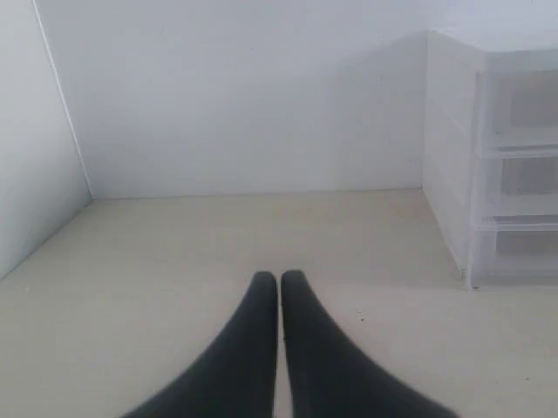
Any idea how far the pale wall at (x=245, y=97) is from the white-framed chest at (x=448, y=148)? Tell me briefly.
Around 26.3 centimeters, point to point.
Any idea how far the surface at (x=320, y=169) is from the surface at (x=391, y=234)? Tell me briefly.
Around 14.7 centimeters, point to point.
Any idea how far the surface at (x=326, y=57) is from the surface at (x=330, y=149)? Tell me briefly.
Around 11.9 centimeters, point to point.
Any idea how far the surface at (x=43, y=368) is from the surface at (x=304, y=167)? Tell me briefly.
Around 37.7 centimeters, point to point.
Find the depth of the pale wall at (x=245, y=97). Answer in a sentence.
It's roughly 56.2 centimeters from the lens.
